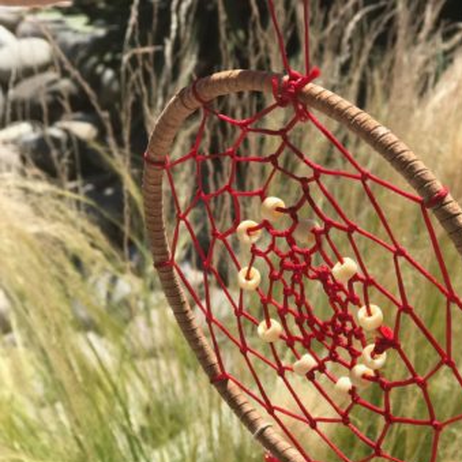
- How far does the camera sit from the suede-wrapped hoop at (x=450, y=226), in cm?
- It's 47.7 cm away.
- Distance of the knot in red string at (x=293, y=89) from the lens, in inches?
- 19.7 in, roughly.
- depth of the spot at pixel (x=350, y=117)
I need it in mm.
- 487 mm.
